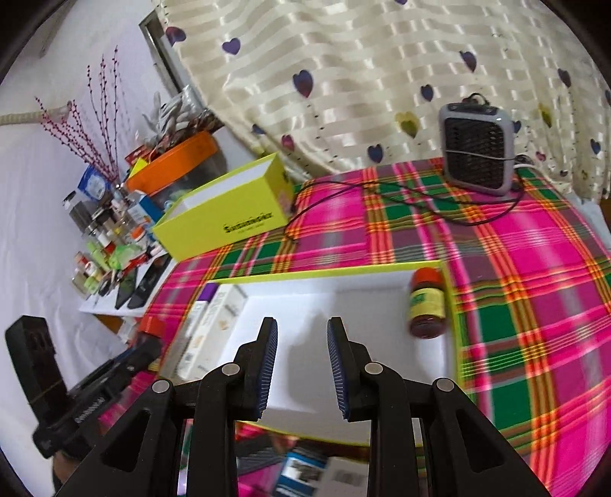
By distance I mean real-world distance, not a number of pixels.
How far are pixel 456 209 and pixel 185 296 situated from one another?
439 millimetres

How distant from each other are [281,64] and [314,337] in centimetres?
53.3

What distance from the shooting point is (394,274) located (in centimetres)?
20.9

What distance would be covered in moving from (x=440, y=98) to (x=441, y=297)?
53.3 centimetres

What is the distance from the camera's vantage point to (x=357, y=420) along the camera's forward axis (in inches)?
2.60

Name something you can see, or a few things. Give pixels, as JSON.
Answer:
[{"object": "plaid cloth", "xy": [535, 268]}]

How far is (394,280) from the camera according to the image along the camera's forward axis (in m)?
0.21

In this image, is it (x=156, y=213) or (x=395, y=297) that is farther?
(x=156, y=213)

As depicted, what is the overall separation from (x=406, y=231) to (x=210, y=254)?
1.139ft

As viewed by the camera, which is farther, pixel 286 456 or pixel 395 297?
pixel 395 297

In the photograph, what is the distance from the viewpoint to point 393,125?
49.2 centimetres

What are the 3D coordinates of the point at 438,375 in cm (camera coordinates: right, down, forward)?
(10.6, 8.8, 14.7)

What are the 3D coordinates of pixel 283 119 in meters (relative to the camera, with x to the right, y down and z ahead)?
(-0.048, -0.332, 0.475)

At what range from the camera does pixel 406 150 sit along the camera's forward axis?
1.709 feet

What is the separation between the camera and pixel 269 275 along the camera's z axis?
10.23 inches

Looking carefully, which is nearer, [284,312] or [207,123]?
[284,312]

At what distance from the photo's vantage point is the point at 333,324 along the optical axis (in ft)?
0.36

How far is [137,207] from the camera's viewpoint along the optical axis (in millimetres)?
538
